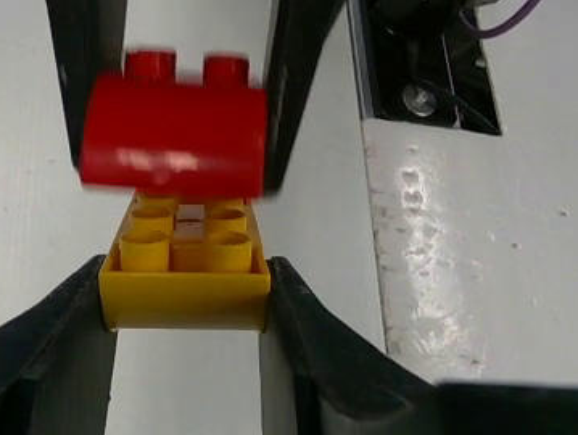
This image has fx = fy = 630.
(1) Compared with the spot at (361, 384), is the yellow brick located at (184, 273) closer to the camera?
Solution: No.
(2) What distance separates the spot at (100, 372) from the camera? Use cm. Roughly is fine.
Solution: The depth is 12 cm.
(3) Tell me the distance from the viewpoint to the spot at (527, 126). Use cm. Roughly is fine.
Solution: Approximately 55 cm.
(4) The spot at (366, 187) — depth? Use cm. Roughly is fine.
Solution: Maybe 46 cm.
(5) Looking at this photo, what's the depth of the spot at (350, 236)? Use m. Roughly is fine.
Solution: I'd estimate 0.44 m.
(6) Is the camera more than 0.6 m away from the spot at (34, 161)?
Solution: No.
